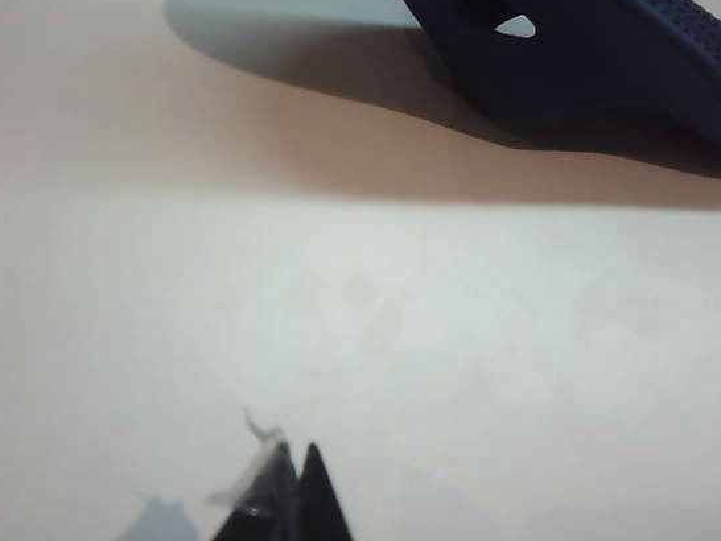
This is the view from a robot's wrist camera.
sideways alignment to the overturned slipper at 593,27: right 10 cm
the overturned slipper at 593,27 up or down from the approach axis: up
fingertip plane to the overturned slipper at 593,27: 16 cm
